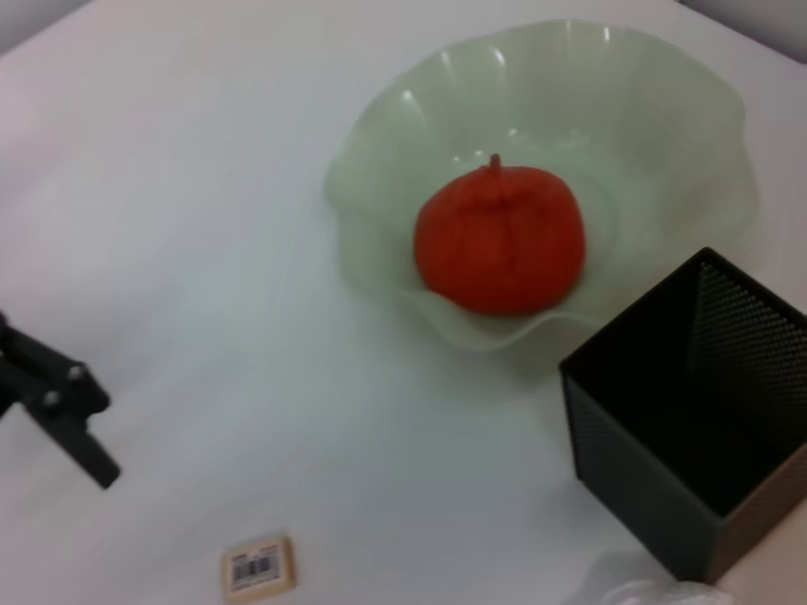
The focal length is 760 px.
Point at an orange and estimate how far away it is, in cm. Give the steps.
Location: (501, 241)
Edge pixels: (421, 212), (583, 266)
Span in pixels = √((583 - 421)² + (266 - 212)²) = 171 px
Actual span ≈ 8.8 cm
Depth = focal length × actual span / span in pixels = 760 × 8.8 / 171 = 39.1 cm
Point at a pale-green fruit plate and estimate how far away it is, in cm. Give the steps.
Location: (656, 114)
Edge pixels: (336, 221), (743, 141)
Span in pixels = √((743 - 336)² + (221 - 141)²) = 415 px
Actual span ≈ 20.9 cm
Depth = focal length × actual span / span in pixels = 760 × 20.9 / 415 = 38.3 cm
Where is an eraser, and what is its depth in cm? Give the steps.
Location: (259, 569)
Edge pixels: (222, 577), (295, 560)
Span in pixels = √((295 - 222)² + (577 - 560)²) = 75 px
Actual span ≈ 3.4 cm
Depth = focal length × actual span / span in pixels = 760 × 3.4 / 75 = 34.5 cm
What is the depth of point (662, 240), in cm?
40.5
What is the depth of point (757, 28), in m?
0.492
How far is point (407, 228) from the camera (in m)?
0.440
